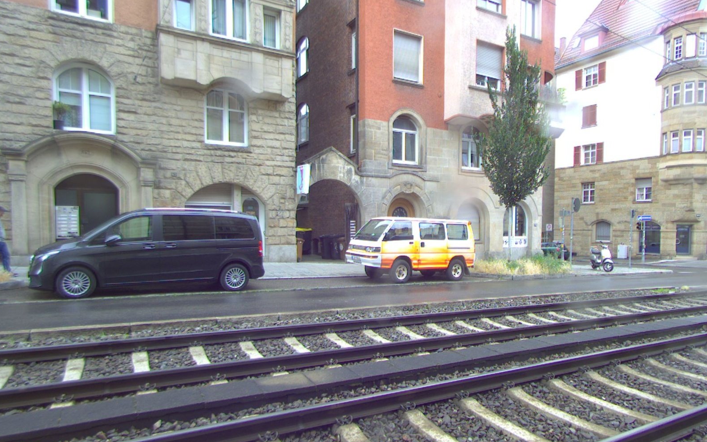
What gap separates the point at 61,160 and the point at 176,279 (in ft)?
20.0

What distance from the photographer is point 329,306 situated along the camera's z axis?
7.83 meters

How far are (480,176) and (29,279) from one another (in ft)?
57.8

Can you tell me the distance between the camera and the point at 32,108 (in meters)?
12.9

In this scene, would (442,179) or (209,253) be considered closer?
(209,253)

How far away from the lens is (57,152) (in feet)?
43.2

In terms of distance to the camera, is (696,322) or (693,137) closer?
(696,322)

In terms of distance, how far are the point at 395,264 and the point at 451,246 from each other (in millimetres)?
2200

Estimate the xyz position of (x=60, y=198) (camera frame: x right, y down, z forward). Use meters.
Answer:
(-8.77, -0.63, 13.64)

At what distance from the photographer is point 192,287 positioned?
1069 cm

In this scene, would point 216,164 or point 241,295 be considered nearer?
point 241,295

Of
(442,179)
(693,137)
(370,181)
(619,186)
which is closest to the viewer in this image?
(370,181)

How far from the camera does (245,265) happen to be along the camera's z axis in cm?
1110

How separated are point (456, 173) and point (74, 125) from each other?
14.7m

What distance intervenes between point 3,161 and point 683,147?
1510 inches

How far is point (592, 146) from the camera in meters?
37.3

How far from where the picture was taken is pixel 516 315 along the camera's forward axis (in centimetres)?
836

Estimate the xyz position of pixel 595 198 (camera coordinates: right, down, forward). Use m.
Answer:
(20.81, -1.82, 36.91)

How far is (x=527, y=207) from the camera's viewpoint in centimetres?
2265

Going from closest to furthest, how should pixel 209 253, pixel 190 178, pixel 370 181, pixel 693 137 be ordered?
pixel 209 253 → pixel 190 178 → pixel 370 181 → pixel 693 137

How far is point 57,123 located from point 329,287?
9.21 metres

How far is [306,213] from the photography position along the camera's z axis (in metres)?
23.1

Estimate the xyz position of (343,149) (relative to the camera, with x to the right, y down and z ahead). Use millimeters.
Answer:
(-450, -3007, 19563)
